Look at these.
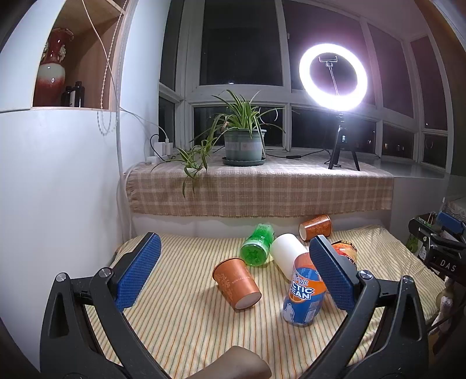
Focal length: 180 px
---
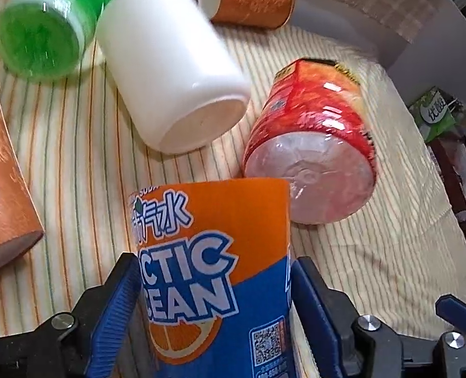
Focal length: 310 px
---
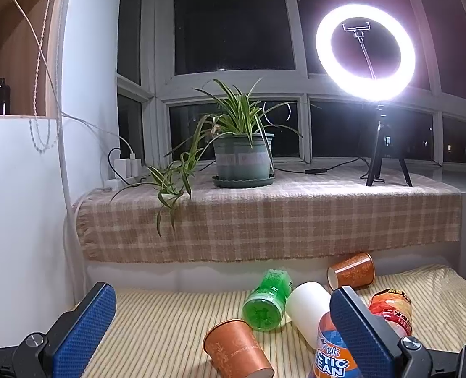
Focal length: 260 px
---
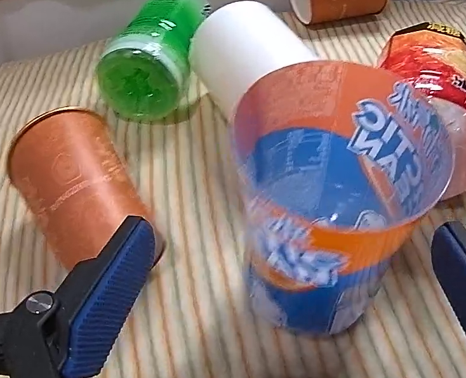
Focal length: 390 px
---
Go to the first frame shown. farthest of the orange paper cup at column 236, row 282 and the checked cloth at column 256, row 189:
the checked cloth
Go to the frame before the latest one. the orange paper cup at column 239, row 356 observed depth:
10.0in
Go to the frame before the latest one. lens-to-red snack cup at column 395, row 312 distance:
10.2in
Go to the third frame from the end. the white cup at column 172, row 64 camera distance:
6.0in
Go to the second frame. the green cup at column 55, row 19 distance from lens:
5.3in
